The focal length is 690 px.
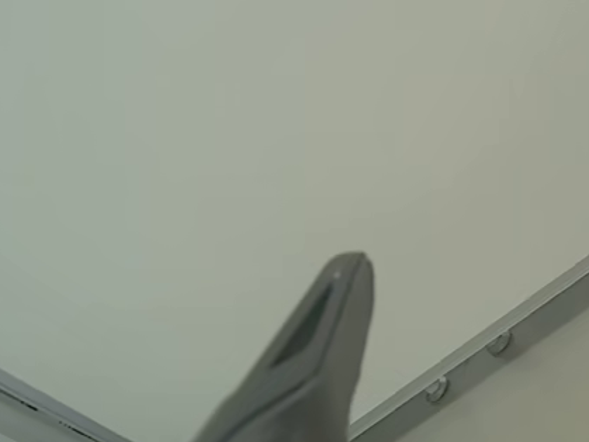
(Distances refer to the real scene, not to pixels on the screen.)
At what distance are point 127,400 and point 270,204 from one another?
1.090 feet

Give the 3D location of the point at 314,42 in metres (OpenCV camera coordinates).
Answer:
(0.019, -0.161, 0.641)

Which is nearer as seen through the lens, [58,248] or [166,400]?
[58,248]

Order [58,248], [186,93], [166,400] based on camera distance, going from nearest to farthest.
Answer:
[186,93], [58,248], [166,400]

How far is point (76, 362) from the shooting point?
877 mm

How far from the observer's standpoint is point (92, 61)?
2.225 ft

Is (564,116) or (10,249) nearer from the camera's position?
(564,116)

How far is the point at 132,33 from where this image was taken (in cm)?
66.1

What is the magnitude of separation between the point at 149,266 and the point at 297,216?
0.169 m

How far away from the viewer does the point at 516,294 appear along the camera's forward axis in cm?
75.8

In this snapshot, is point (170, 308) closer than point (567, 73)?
No

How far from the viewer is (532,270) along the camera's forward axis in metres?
0.738

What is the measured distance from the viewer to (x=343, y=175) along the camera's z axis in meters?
0.708

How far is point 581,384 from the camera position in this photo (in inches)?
27.99

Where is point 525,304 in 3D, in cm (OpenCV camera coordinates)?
(26.3, 9.9, 76.5)

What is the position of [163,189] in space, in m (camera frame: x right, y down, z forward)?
(-0.123, -0.031, 0.741)

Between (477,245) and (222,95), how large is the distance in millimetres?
301

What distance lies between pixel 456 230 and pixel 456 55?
19.2cm

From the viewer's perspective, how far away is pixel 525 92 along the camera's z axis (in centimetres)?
63.2

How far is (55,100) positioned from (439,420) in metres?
0.571

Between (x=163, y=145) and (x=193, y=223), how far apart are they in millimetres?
89

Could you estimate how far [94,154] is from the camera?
729 millimetres

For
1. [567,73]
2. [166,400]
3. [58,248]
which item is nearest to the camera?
[567,73]
